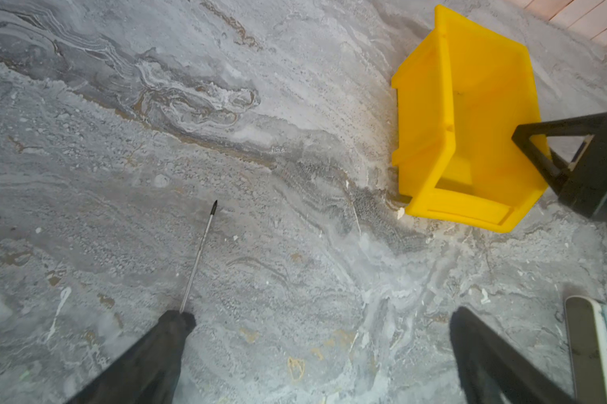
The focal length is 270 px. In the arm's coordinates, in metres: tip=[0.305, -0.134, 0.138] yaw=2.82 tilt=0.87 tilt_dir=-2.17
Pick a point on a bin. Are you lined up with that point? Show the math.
Bin: at (427, 132)
Going straight down, the gripper lands at: (263, 300)
Offset right in the picture ≈ 0.126 m
Offset up in the picture ≈ 0.125 m
Picture right, in the arm's axes = (cos(yaw), sin(yaw)) = (cos(2.82), sin(2.82)) = (-0.949, 0.316)
Picture up, in the arm's axes = (-sin(yaw), cos(yaw)) = (-0.316, -0.949)
Move = offset right × picture right + offset up × picture up = 0.126 × (-0.949, 0.316) + 0.125 × (-0.316, -0.949) = (-0.159, -0.079) m
Target = tip + move = (0.305, -0.134) + (-0.159, -0.079) = (0.146, -0.213) m
Length of the move = √((-0.159)² + (-0.079)²) = 0.178 m
Lined up (within 0.02 m)? 0.178 ≥ 0.02, so no
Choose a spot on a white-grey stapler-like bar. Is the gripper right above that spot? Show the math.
White-grey stapler-like bar: at (593, 348)
Going straight down, the gripper lands at: (263, 300)
Offset right in the picture ≈ 0.331 m
Offset up in the picture ≈ -0.049 m
Picture right, in the arm's axes = (cos(yaw), sin(yaw)) = (cos(2.82), sin(2.82)) = (-0.949, 0.316)
Picture up, in the arm's axes = (-sin(yaw), cos(yaw)) = (-0.316, -0.949)
Move = offset right × picture right + offset up × picture up = 0.331 × (-0.949, 0.316) + (-0.049) × (-0.316, -0.949) = (-0.299, 0.151) m
Target = tip + move = (0.305, -0.134) + (-0.299, 0.151) = (0.006, 0.017) m
Length of the move = √((-0.299)² + 0.151²) = 0.335 m
Lined up (within 0.02 m)? 0.335 ≥ 0.02, so no
